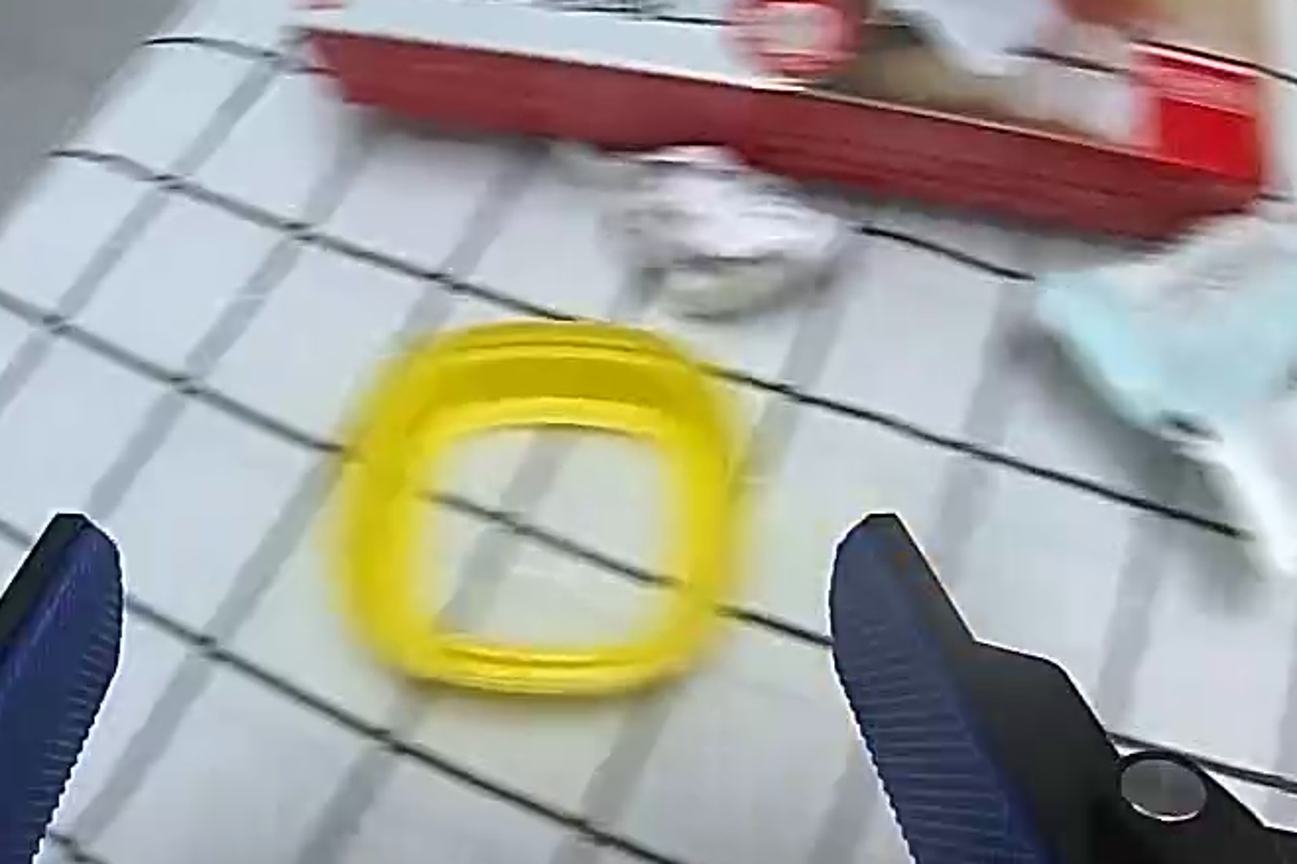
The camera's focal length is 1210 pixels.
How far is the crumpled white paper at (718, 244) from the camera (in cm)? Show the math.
Real size ≈ 4.4 cm
Edges: (616, 188), (804, 292)
Apparent size = √((804 − 616)² + (292 − 188)²) = 215 px
Depth = focal length × real size ÷ apparent size = 1210 × 4.4 ÷ 215 = 24.8 cm
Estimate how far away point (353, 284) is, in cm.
26.6
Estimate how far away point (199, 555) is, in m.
0.23
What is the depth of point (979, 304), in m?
0.24
